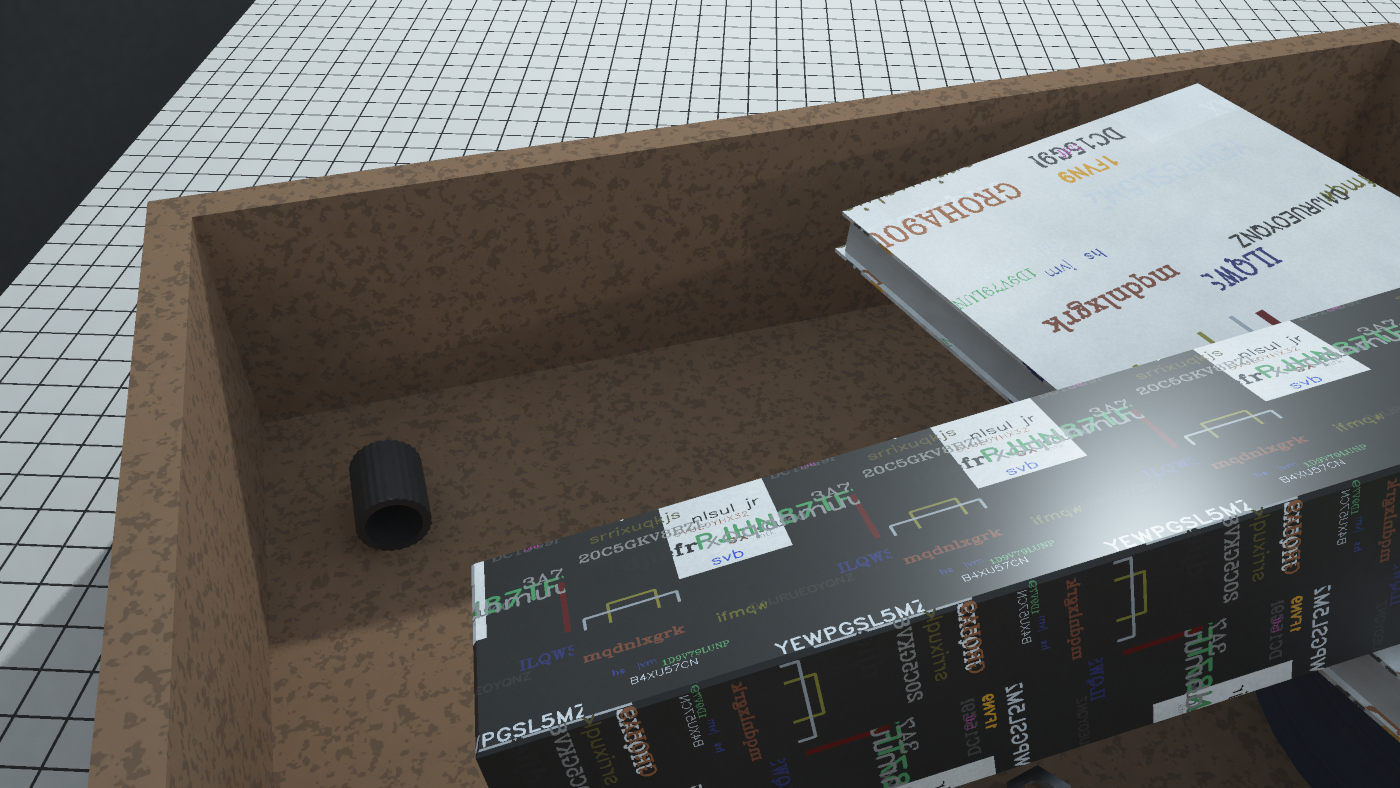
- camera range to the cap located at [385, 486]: 289 mm
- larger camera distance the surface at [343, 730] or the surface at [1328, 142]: The surface at [1328, 142]
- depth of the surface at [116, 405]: 345 mm
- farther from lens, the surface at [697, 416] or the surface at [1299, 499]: The surface at [697, 416]
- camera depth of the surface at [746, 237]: 345 mm
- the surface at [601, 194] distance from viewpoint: 320 mm
